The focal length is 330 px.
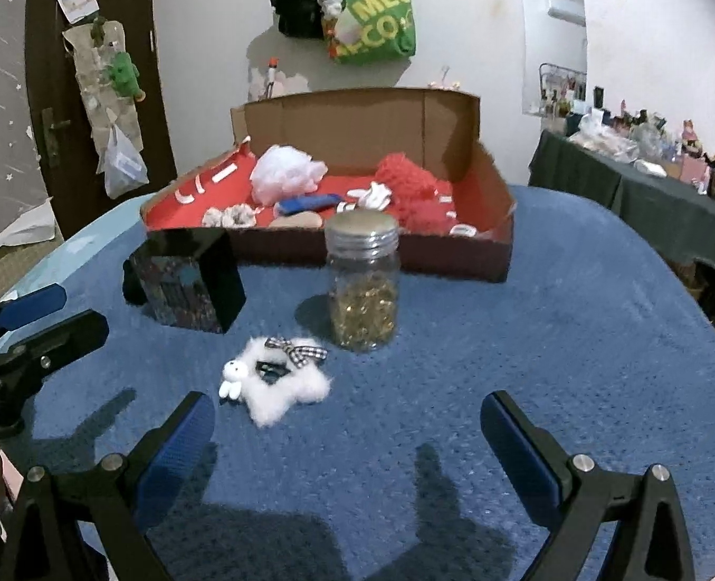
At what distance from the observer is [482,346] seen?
0.19 metres

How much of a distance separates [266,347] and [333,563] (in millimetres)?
126

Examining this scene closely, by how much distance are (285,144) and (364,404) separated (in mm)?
435

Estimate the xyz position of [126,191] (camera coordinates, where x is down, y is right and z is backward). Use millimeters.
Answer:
(-450, -1009, -1113)

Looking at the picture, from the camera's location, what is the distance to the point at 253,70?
1.17m

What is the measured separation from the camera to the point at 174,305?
0.21 metres

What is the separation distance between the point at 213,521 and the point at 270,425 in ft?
0.20

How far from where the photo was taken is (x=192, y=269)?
184 mm

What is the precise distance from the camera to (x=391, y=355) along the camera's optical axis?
0.632 feet

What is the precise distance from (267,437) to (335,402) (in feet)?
0.13

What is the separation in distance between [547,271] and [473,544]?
9.43 inches

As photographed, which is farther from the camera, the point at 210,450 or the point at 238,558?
the point at 210,450

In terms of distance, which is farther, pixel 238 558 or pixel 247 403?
pixel 247 403

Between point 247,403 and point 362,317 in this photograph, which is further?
point 362,317

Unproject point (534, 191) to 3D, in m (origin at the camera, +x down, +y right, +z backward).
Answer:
(-0.159, 0.281, -0.443)

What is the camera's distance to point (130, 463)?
5.8cm

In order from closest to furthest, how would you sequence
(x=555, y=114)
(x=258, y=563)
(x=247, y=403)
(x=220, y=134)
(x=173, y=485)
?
(x=173, y=485), (x=258, y=563), (x=247, y=403), (x=555, y=114), (x=220, y=134)

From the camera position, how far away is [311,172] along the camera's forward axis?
1.259 feet

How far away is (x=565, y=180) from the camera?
2.912ft

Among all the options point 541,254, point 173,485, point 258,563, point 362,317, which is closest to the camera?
point 173,485

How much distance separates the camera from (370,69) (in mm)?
1102

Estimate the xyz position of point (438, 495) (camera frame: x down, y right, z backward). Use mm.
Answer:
(91, 37, -121)

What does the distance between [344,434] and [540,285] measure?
202mm
